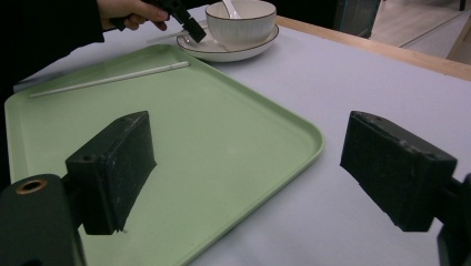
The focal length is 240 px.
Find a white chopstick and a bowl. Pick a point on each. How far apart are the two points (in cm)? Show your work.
White chopstick: at (183, 63), depth ≈ 40.0 cm
Bowl: at (244, 31), depth ≈ 37.5 cm
Offset in the image plane ≈ 10.9 cm
Depth offset = 40.0 − 37.5 = 2.5 cm
Distance = √(offset in the image plane² + depth offset²) = √(10.9² + 2.5²) = 11.2 cm
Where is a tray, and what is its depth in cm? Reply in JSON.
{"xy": [236, 145], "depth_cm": 25.4}
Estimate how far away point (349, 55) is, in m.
0.401
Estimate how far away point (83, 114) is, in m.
0.320
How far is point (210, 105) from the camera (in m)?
0.312
